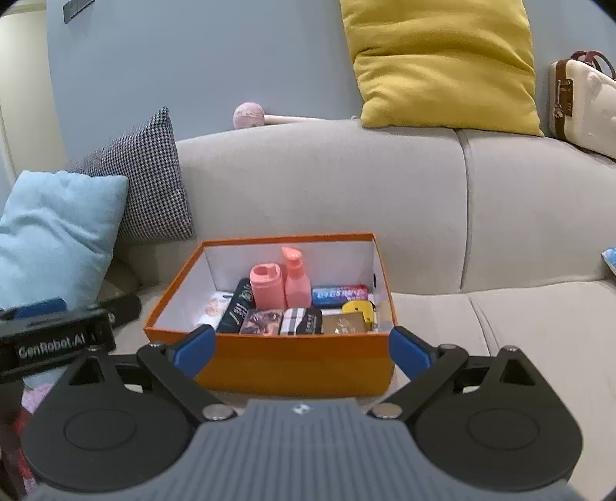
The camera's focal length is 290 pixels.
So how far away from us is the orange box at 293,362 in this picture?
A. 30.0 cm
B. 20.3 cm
A

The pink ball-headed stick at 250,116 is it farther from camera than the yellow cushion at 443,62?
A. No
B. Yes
B

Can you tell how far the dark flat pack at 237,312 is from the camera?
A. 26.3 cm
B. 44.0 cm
B

